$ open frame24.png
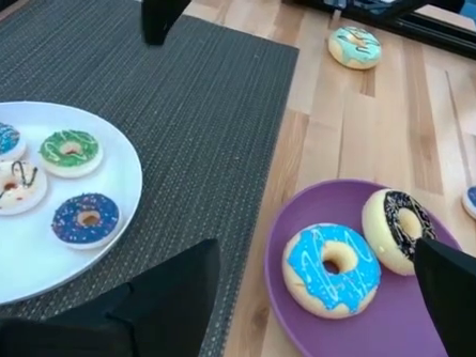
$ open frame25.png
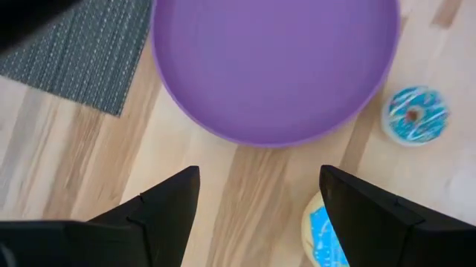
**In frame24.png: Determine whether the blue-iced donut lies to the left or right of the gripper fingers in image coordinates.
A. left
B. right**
A

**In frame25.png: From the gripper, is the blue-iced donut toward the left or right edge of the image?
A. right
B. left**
A

